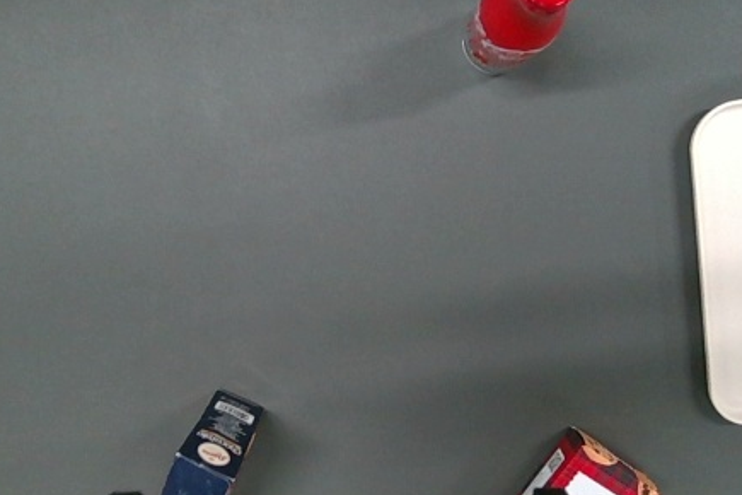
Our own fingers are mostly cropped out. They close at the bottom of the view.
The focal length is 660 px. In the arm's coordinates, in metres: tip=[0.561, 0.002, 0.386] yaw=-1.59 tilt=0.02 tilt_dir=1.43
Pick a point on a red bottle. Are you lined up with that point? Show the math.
Red bottle: at (522, 12)
Where the gripper would land: (374, 268)
Offset right in the image: about 0.084 m
Offset up in the image: about 0.159 m
Image right, in the arm's axes = (cos(yaw), sin(yaw)) = (cos(-1.59), sin(-1.59)) = (-0.019, -1.000)
Image up, in the arm's axes = (-sin(yaw), cos(yaw)) = (1.000, -0.019)
Move = offset right * image right + offset up * image up = 0.084 * (-0.019, -1.000) + 0.159 * (1.000, -0.019) = (0.157, -0.087) m
Target = tip + move = (0.561, 0.002) + (0.157, -0.087) = (0.718, -0.085) m
Length of the move = sqrt(0.157^2 + (-0.087)^2) = 0.179 m
Lined up (within 0.02 m)? 0.179 >= 0.02, so no
